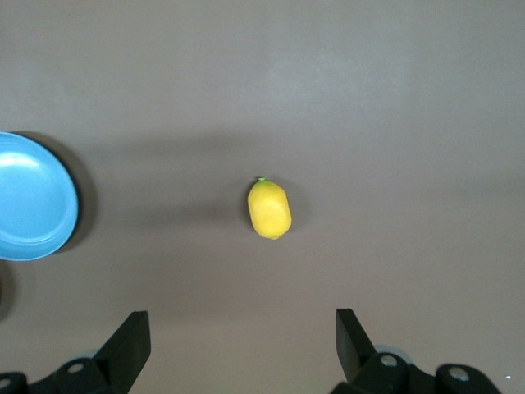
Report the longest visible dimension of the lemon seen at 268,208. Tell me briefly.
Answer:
The true length of the lemon seen at 268,208, not its pixel size, is 9.2 cm.
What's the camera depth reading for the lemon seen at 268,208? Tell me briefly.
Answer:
From the lens, the lemon seen at 268,208 is about 44.6 cm away.
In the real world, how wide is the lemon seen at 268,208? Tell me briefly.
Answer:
To grasp the lemon seen at 268,208, the gripper must open about 5.8 cm.
